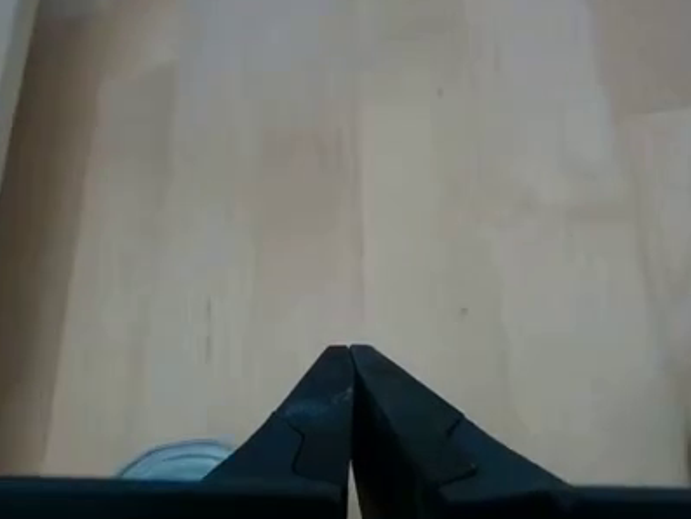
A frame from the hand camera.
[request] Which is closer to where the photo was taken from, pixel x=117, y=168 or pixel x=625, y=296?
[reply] Pixel x=625, y=296
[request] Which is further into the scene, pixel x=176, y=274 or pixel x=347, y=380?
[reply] Pixel x=176, y=274
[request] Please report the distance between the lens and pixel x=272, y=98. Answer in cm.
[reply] About 26.2 cm
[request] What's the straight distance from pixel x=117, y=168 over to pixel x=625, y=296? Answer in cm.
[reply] About 22.7 cm
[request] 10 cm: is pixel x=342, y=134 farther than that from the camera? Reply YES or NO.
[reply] YES
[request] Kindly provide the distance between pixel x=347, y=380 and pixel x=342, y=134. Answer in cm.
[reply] About 17.3 cm
